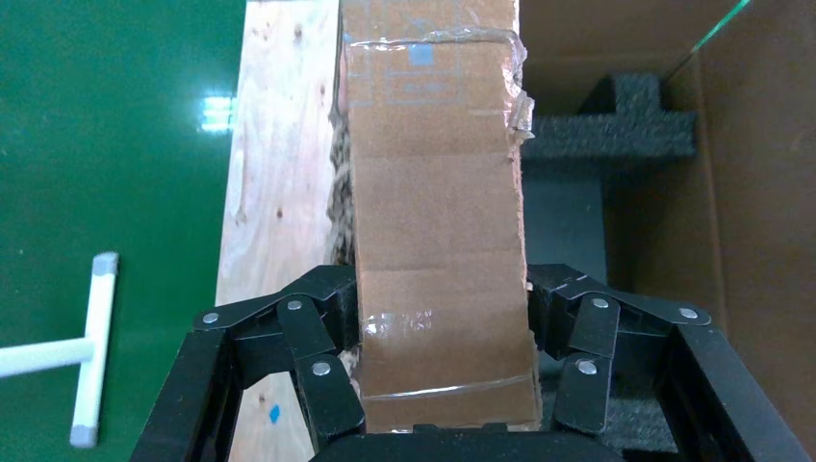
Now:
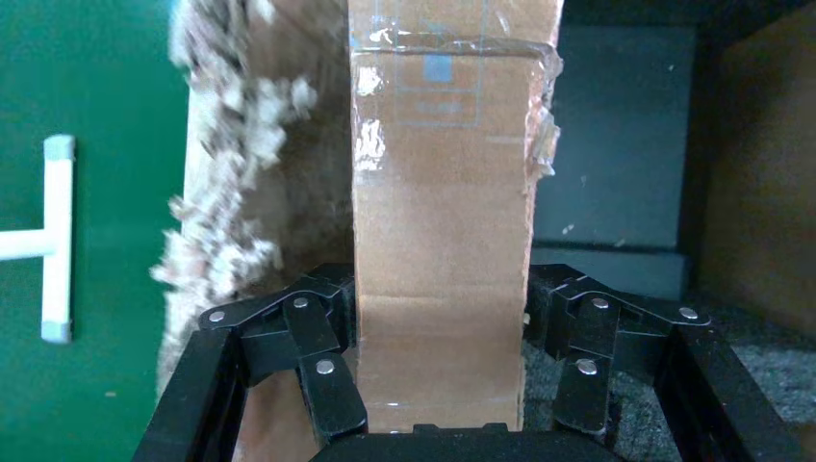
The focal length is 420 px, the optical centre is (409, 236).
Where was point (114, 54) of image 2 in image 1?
[203, 229]
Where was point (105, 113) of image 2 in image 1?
[194, 267]
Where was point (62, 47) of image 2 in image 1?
[168, 226]
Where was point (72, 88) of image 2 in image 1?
[172, 251]
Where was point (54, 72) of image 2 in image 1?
[161, 242]
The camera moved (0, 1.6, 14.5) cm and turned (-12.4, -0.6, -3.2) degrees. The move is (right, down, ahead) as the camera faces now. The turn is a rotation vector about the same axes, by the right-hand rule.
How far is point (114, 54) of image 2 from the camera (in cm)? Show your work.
Match in image 1: (203, 229)
Lens distortion: small
With the camera's turn undone = (203, 229) rotated by (12.4, 0.6, 3.2) degrees = (206, 125)
Disparity in x = 206 - 114 = 92 px
Pixels from centre = 206 - 409 = -203 px
Depth = (focal length * move right - pixels from centre * move ahead) / disparity = (420 * 0 - (-203) * 14.5) / 92 = (0 - (-2943.5)) / 92 = 2943.5 / 92 = 32.0 cm
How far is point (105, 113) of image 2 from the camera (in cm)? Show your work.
Match in image 1: (194, 267)
Lens distortion: small
With the camera's turn undone = (194, 267) rotated by (12.4, 0.6, 3.2) degrees = (198, 164)
Disparity in x = 198 - 105 = 93 px
Pixels from centre = 198 - 409 = -211 px
Depth = (focal length * move right - pixels from centre * move ahead) / disparity = (420 * 0 - (-211) * 14.5) / 93 = (0 - (-3059.5)) / 93 = 3059.5 / 93 = 32.9 cm
